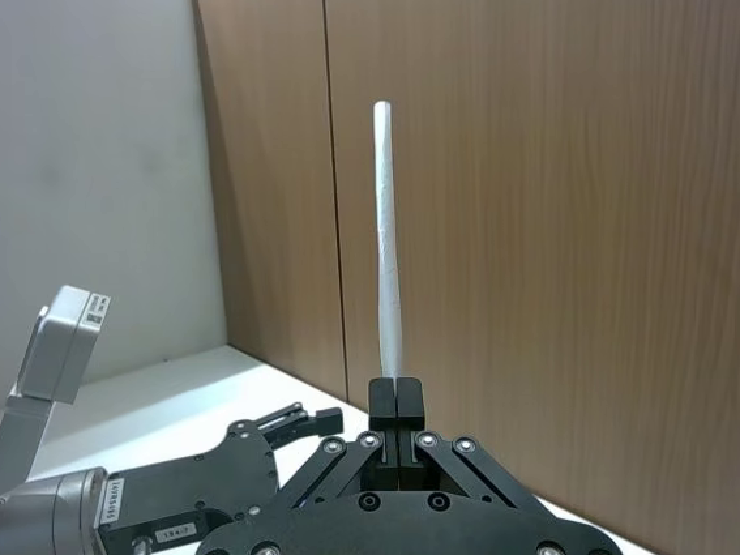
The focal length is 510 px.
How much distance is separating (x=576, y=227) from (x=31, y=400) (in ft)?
1.320

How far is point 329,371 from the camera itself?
778 mm

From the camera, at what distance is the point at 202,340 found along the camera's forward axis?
1.046 metres

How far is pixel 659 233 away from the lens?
1.277 ft

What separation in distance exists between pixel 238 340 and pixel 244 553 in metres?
0.955

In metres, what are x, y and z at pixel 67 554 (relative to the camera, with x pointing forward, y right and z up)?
(0.263, -0.158, -0.145)

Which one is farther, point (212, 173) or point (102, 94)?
point (212, 173)

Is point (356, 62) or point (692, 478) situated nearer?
point (692, 478)

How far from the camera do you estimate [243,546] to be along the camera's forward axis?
0.106 meters

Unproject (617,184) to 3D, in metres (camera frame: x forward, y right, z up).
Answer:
(0.405, 0.195, 0.073)

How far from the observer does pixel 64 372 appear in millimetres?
228

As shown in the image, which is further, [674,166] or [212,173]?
[212,173]

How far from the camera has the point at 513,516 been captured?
0.112m

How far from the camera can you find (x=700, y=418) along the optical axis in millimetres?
393

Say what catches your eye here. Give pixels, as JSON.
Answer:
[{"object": "straw", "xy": [389, 287]}]

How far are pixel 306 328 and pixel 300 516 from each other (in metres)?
0.702

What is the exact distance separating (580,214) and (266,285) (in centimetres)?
58.3

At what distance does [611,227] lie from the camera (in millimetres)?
416
